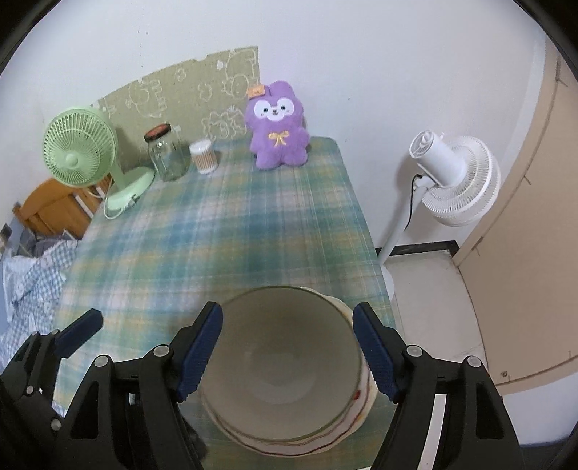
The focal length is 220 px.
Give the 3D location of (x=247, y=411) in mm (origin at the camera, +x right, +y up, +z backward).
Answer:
(-29, -124, -119)

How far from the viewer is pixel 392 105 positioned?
20.48 inches

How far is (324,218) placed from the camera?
1.318 ft

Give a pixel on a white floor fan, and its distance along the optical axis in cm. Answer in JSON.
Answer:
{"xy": [456, 176], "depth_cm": 46.5}

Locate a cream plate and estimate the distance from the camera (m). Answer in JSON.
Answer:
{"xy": [358, 409], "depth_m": 0.168}

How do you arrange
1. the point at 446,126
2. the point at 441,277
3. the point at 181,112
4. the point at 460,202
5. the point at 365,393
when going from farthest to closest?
the point at 441,277 > the point at 446,126 > the point at 181,112 > the point at 460,202 > the point at 365,393

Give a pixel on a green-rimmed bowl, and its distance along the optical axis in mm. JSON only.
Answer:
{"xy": [285, 362], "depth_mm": 148}

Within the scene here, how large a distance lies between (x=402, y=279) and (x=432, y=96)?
914mm

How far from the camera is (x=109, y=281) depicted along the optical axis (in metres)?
0.341

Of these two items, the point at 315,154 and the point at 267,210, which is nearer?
the point at 267,210

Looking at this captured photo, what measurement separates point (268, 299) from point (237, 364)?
5.9 centimetres

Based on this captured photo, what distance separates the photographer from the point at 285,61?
0.429 metres

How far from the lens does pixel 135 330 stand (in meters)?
0.281

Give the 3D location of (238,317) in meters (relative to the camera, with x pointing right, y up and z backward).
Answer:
(-0.041, -0.066, -0.169)

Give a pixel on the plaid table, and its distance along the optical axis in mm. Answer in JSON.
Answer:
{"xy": [216, 235], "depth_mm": 393}

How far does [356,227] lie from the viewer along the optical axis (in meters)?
0.384

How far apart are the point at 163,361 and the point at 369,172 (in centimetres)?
77.5

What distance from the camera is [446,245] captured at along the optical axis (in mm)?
1129

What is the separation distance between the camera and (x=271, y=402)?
0.413 feet
